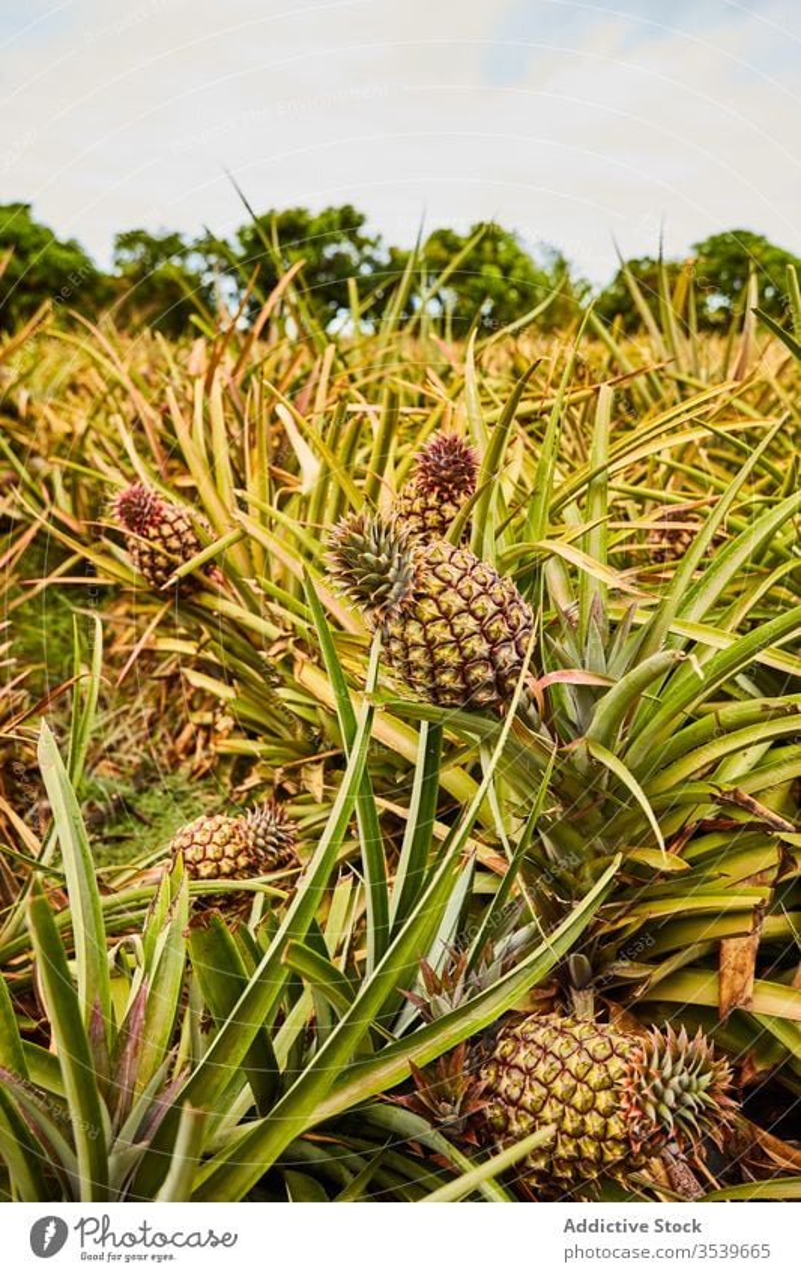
The scene depth at the ripe pineapple seen at 600,1096 is four feet.
